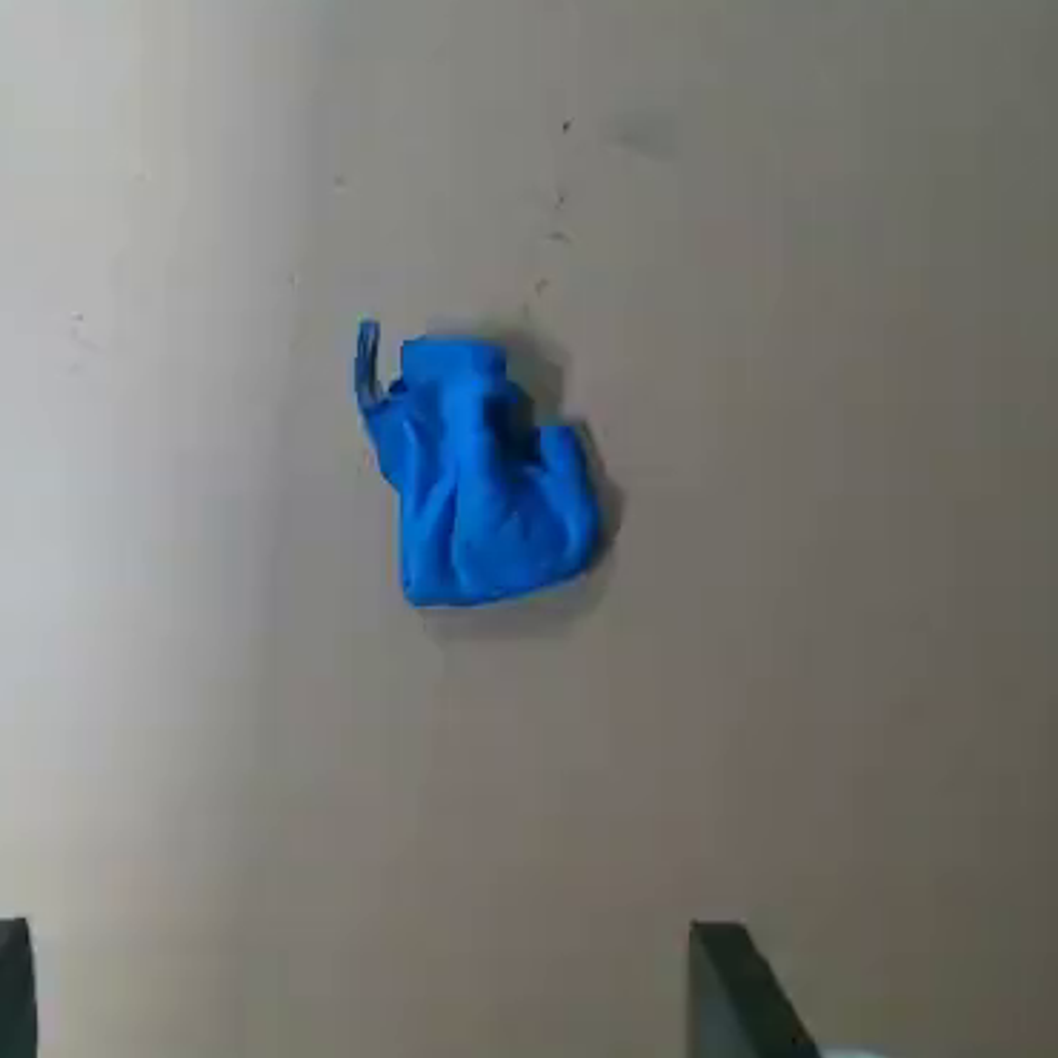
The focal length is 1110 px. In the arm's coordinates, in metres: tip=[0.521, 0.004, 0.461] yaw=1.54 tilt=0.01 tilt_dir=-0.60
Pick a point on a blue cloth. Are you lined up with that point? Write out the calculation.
Blue cloth: pixel (498, 504)
Going straight down, the gripper lands at: (422, 545)
Offset right in the image ≈ 0.039 m
Offset up in the image ≈ 0.021 m
Image right, in the arm's axes = (cos(yaw), sin(yaw)) = (cos(1.54), sin(1.54)) = (0.031, 1.000)
Image up, in the arm's axes = (-sin(yaw), cos(yaw)) = (-1.000, 0.031)
Move = offset right × image right + offset up × image up = 0.039 × (0.031, 1.000) + 0.021 × (-1.000, 0.031) = (-0.020, 0.040) m
Target = tip + move = (0.521, 0.004) + (-0.020, 0.040) = (0.501, 0.044) m
Length of the move = √((-0.020)² + 0.040²) = 0.045 m
Lined up (within 0.02 m)? 0.045 ≥ 0.02, so no
